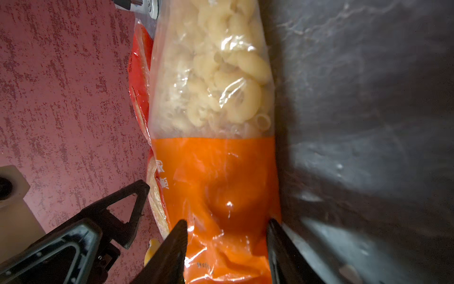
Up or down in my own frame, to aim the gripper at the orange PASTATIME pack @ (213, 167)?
up
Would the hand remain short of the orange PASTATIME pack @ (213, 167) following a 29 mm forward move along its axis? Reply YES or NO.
NO
